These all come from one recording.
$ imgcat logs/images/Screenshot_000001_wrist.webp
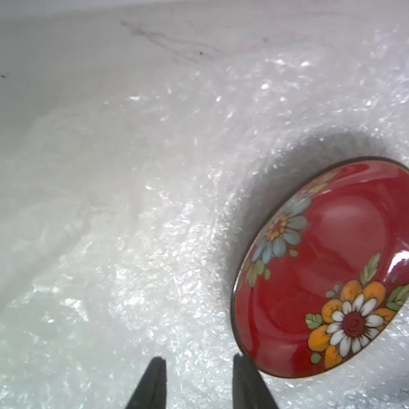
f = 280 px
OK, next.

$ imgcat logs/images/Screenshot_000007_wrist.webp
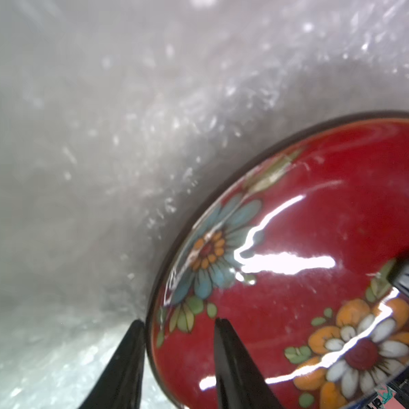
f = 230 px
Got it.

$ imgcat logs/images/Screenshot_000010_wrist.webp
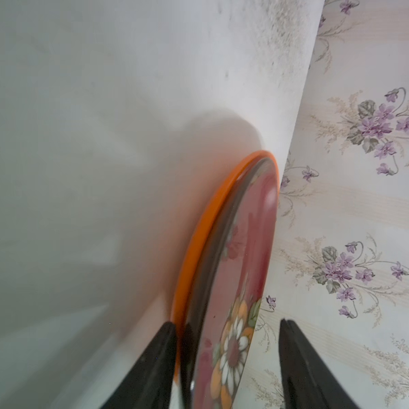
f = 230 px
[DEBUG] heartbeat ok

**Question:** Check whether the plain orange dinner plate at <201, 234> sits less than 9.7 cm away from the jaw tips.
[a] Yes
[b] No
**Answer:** a

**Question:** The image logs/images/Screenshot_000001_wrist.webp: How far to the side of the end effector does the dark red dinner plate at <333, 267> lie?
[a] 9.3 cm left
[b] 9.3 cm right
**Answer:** b

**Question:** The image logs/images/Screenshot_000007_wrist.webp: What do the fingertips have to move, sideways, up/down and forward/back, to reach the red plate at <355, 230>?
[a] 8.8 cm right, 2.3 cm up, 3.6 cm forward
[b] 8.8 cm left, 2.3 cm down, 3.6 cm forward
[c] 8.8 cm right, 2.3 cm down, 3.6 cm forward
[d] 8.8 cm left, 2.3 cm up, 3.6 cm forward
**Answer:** a

